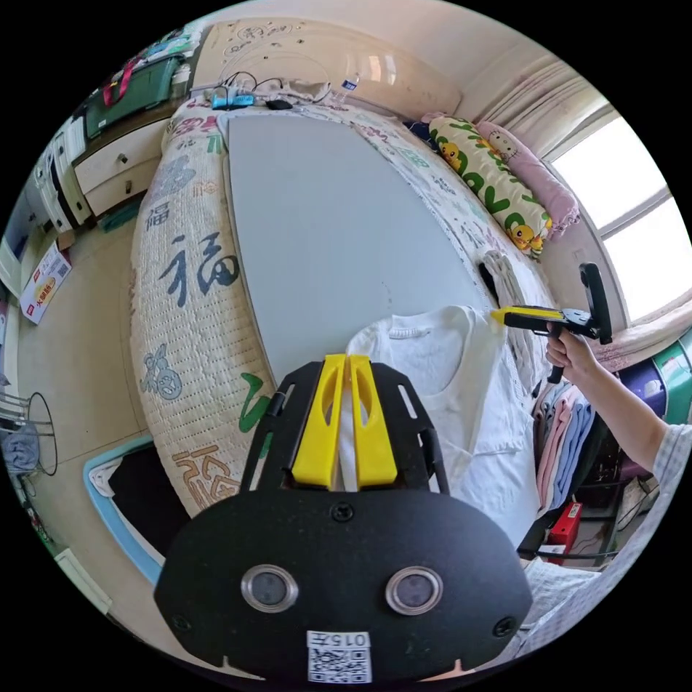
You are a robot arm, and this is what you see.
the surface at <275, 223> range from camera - 24.1 cm
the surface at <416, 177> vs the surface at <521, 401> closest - The surface at <521, 401>
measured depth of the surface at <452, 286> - 34.2 cm
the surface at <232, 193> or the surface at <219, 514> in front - The surface at <219, 514>
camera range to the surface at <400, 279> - 29.1 cm
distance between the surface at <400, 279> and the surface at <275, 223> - 19.7 cm
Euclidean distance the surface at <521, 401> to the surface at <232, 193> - 68.5 cm
